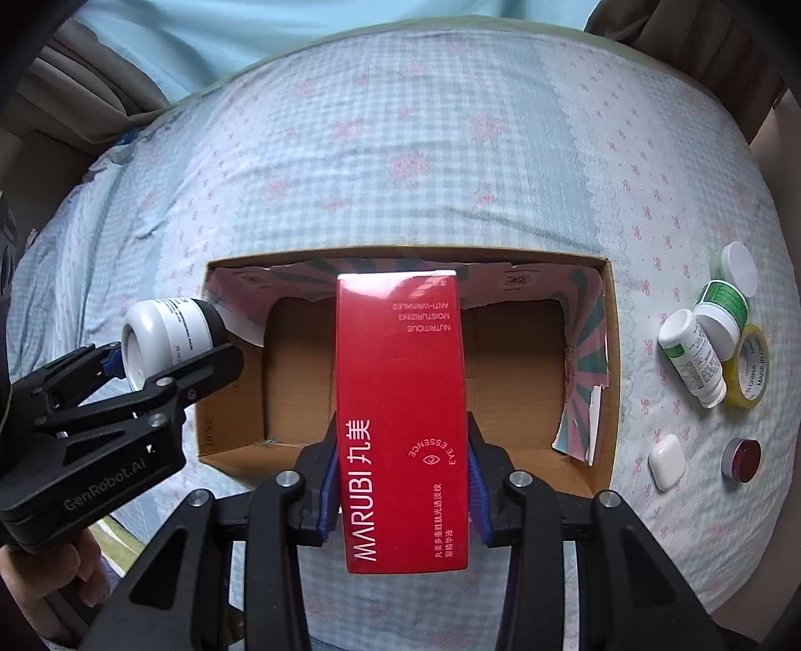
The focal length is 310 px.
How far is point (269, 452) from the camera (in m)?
0.251
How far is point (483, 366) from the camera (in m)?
0.264
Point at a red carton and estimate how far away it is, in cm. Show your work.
Pixel: (401, 419)
Opposite edges: (337, 425), (465, 420)
Apparent size = √((465 − 337)² + (425 − 420)²) = 128 px
Actual size ≈ 4.0 cm
Depth = focal length × actual size / apparent size = 310 × 4.0 / 128 = 9.7 cm
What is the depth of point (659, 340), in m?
0.224
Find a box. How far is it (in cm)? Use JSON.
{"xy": [254, 425], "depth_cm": 27.5}
